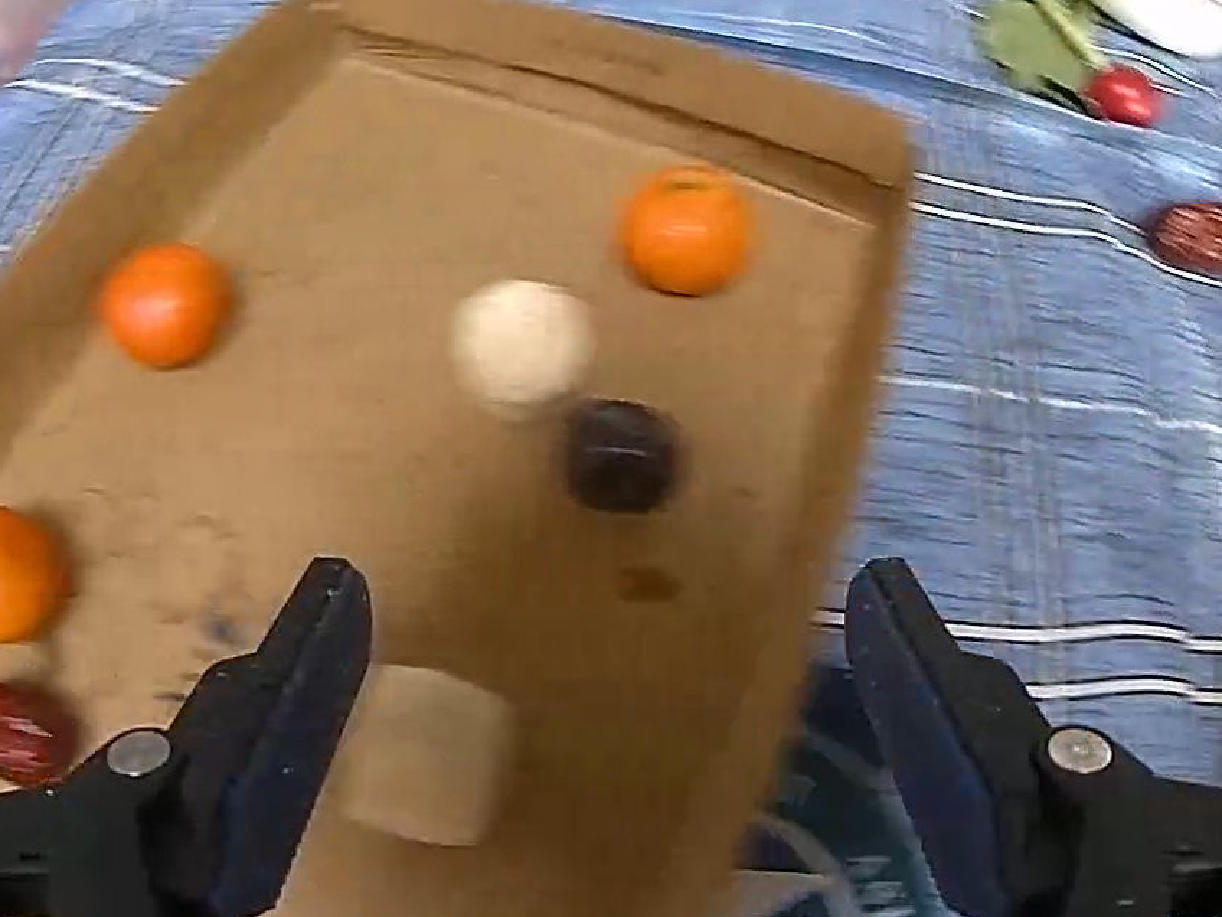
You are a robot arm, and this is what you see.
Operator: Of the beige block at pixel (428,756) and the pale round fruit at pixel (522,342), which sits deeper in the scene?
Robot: I'd go with the pale round fruit.
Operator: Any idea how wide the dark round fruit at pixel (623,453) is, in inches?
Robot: It measures about 1.0in.
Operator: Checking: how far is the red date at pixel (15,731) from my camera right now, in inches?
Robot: 5.6in from the camera.
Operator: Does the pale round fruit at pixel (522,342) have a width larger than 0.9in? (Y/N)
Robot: Y.
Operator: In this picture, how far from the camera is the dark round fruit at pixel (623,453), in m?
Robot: 0.193m from the camera.
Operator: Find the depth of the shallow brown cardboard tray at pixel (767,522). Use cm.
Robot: Looks like 20.4cm.
